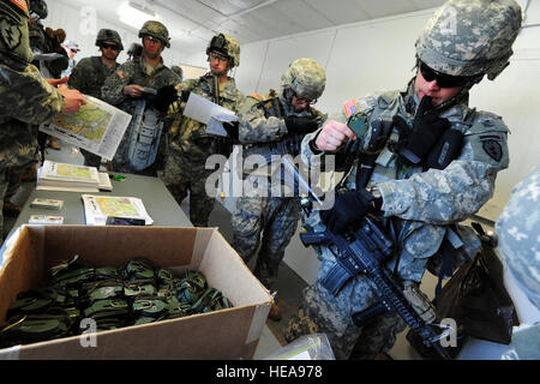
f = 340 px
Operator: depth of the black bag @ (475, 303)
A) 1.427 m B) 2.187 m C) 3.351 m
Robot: A) 1.427 m
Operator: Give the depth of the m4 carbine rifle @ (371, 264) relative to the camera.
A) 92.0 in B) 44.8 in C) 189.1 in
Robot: B) 44.8 in
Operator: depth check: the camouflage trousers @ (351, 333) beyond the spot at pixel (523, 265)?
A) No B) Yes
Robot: B) Yes
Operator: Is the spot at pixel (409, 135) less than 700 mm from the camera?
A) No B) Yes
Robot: A) No
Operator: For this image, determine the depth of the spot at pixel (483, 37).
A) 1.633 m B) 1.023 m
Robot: B) 1.023 m
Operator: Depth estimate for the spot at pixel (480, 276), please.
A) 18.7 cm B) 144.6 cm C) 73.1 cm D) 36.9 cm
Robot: B) 144.6 cm
